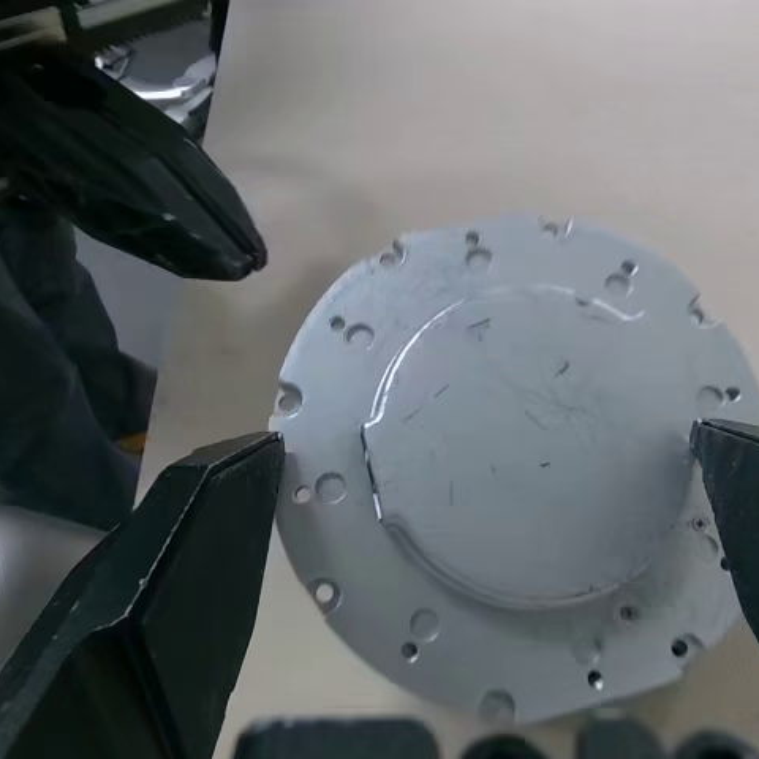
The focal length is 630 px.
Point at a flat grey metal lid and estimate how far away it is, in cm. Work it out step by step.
Location: (511, 460)
Endpoints: (479, 715), (545, 220)
Apparent size = √((545 - 479)² + (715 - 220)²) = 499 px
Actual size ≈ 8.0 cm
Depth = focal length × actual size / apparent size = 630 × 8.0 / 499 = 10.1 cm
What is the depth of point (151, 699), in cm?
6.1
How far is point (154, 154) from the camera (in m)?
0.138
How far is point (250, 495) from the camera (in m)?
0.084
